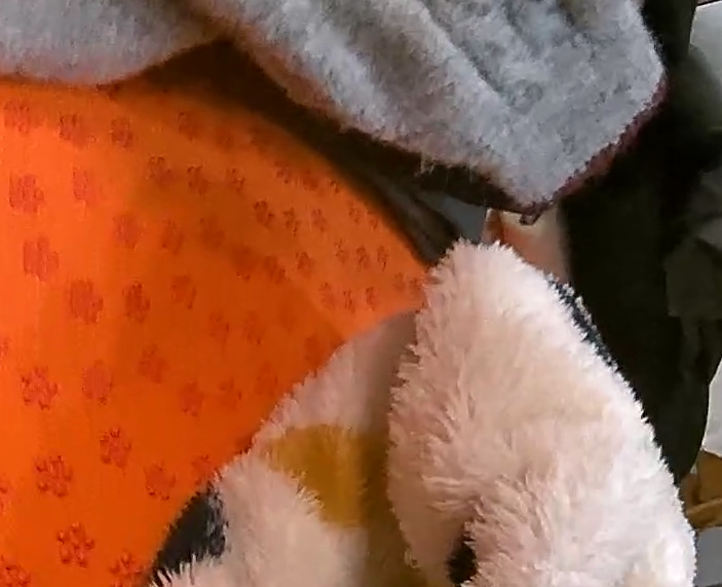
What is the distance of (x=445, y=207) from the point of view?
1.178 ft

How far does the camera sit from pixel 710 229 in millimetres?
399

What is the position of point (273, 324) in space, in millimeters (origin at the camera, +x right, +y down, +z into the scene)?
(-30, 10, 268)

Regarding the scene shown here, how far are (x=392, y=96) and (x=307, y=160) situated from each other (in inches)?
4.22

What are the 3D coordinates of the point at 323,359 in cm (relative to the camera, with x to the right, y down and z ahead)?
(-1.4, 2.5, 28.9)

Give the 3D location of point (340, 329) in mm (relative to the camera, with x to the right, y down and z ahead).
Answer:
(-8, 14, 307)

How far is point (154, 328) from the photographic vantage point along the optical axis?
21.4 cm

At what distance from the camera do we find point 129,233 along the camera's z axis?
0.703 feet

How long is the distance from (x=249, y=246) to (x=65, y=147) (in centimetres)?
8.4

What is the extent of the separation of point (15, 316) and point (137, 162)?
0.234 feet

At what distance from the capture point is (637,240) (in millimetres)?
420

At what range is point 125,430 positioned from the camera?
193 millimetres

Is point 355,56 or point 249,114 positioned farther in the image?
point 249,114

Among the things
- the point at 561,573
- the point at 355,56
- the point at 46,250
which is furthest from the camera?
the point at 355,56

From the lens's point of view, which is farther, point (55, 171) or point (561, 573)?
point (55, 171)

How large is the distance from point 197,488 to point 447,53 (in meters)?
0.14

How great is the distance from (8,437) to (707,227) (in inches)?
14.60

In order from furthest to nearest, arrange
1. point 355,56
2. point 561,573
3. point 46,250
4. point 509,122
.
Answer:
point 509,122 → point 355,56 → point 46,250 → point 561,573

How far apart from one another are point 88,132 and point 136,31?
0.119ft

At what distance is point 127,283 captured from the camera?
0.21 meters

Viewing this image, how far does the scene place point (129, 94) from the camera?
230mm

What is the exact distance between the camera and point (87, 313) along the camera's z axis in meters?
0.19

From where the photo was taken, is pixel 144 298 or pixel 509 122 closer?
pixel 144 298
